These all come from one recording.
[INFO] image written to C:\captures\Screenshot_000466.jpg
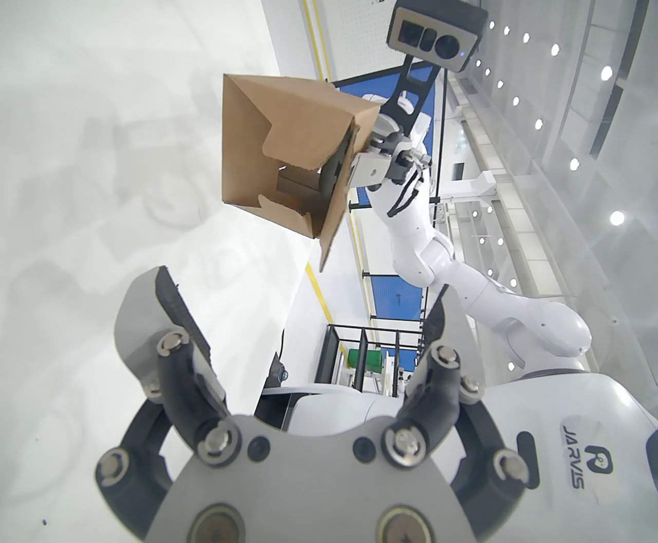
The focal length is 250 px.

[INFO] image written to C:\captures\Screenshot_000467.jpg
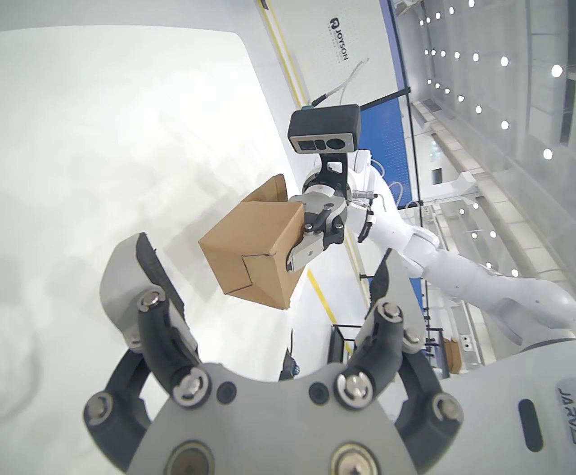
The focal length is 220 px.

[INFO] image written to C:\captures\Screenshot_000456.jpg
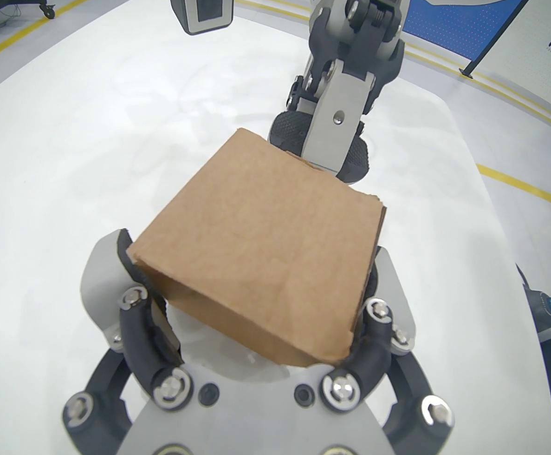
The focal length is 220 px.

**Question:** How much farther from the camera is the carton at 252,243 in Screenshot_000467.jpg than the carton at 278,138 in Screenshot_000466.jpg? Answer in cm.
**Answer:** 5

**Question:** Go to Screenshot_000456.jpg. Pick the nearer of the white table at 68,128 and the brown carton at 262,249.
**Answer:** brown carton

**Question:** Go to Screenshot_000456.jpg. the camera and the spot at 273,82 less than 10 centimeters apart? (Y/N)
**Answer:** N

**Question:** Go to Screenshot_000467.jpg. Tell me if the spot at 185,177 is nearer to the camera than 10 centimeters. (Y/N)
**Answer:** N

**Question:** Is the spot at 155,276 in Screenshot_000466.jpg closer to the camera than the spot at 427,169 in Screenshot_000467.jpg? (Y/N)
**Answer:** Y

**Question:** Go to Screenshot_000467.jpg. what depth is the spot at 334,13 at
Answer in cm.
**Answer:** 203

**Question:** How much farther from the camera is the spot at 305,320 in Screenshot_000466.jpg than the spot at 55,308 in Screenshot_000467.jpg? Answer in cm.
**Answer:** 196

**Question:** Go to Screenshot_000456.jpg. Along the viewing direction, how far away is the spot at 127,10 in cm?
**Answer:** 31

